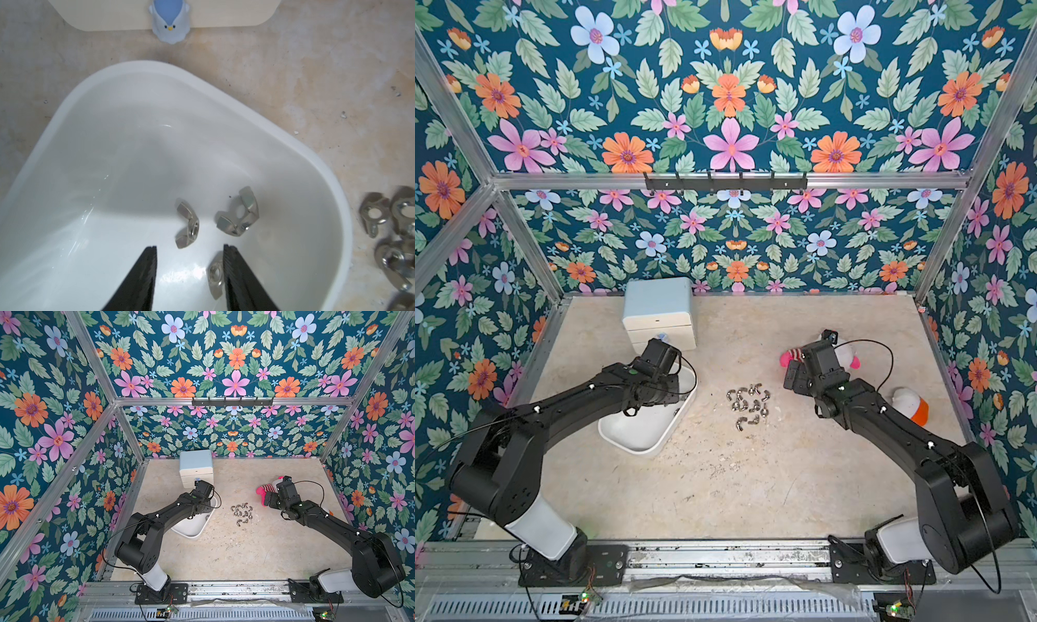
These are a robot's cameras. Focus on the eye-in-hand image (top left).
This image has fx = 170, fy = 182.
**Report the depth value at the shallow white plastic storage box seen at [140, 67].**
~84 mm

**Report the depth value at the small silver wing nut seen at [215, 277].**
~144 mm

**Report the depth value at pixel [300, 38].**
~166 mm

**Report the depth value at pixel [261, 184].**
~156 mm

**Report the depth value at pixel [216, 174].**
~150 mm

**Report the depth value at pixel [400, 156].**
~169 mm

